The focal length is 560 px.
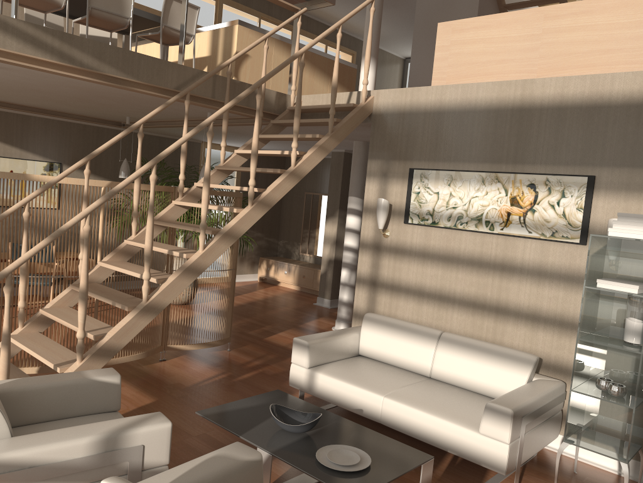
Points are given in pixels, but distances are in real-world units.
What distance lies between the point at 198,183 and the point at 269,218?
5672 millimetres

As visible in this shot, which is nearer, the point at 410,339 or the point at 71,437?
the point at 71,437

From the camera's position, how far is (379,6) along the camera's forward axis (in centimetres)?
677

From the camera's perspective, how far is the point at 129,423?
2.51 m

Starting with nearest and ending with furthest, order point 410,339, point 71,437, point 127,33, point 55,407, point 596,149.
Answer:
1. point 71,437
2. point 55,407
3. point 596,149
4. point 410,339
5. point 127,33

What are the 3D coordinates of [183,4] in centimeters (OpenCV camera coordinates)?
(-120, -206, 484)

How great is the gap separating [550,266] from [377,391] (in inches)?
62.0

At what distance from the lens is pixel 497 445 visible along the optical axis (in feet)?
10.5

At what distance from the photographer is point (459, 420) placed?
11.3 feet

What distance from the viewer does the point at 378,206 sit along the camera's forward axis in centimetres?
495

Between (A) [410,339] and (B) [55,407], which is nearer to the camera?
(B) [55,407]

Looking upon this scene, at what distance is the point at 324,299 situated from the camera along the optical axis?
858 cm

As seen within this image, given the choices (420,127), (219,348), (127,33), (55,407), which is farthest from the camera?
(127,33)

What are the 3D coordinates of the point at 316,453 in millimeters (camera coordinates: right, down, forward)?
(-28, 1123, 2960)

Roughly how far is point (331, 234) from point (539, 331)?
15.3 feet

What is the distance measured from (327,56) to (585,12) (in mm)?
4084

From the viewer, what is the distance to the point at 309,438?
10.4ft

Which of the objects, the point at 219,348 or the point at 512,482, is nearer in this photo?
the point at 512,482

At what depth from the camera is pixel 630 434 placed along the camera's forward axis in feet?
10.4

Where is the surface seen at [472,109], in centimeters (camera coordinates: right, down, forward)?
(122, -107, 451)

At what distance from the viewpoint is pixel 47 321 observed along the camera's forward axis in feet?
13.5

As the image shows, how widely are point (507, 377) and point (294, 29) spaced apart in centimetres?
404

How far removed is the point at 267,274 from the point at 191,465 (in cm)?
803
